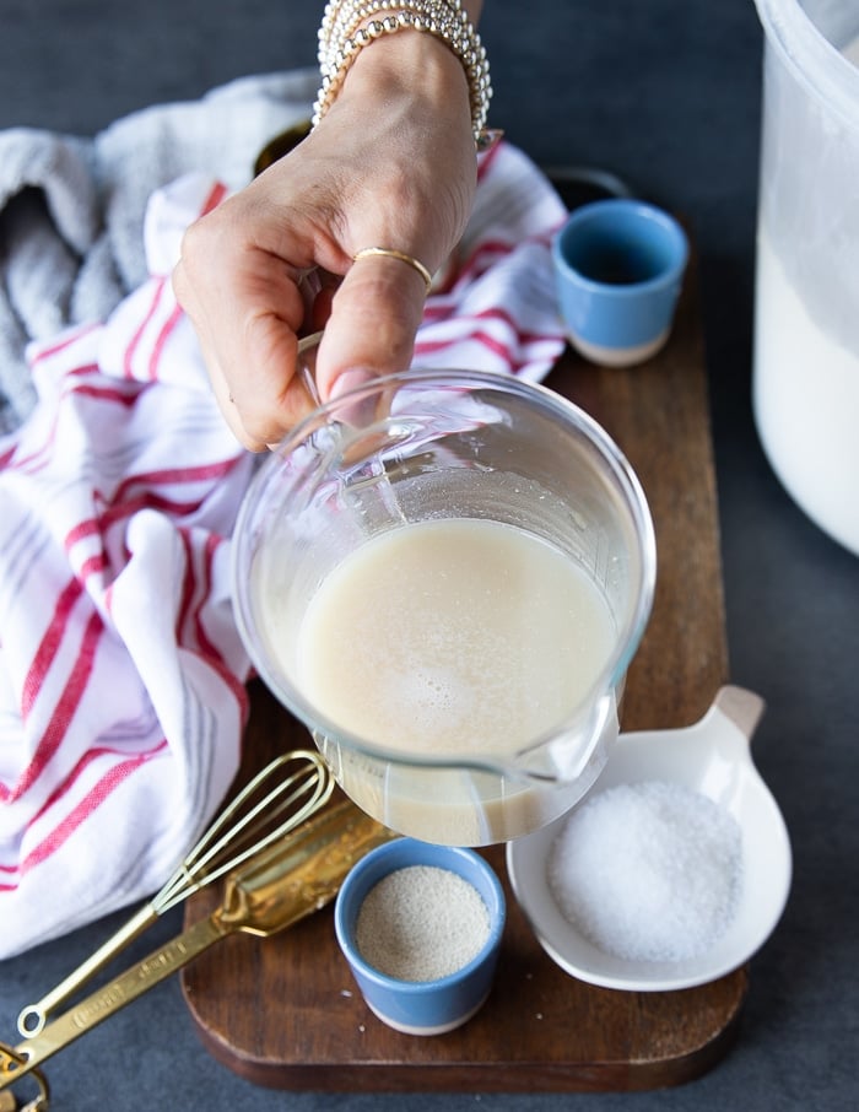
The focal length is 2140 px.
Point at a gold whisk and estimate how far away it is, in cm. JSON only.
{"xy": [212, 859], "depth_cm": 68.0}
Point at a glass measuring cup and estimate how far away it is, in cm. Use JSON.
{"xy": [447, 484], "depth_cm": 61.3}
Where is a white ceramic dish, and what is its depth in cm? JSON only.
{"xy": [708, 776], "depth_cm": 67.9}
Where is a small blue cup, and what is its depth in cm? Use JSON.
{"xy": [442, 991], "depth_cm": 61.8}
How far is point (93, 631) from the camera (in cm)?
70.4
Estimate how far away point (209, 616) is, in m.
0.710
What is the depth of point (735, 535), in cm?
77.4
